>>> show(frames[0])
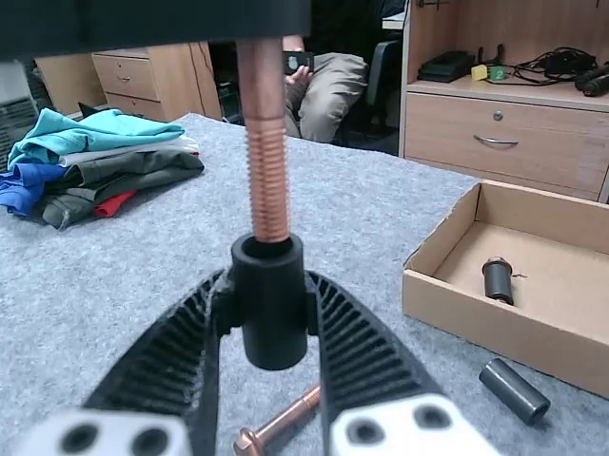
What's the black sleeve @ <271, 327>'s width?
2.0 cm

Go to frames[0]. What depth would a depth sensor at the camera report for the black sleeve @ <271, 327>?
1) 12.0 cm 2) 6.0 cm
1

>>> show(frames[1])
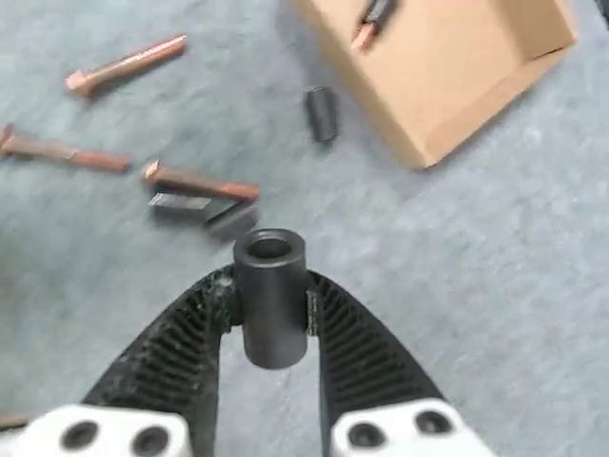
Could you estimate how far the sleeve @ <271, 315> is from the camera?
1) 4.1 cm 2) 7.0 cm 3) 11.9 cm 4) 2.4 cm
3

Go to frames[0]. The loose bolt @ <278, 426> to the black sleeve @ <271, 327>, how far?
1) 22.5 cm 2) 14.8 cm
2

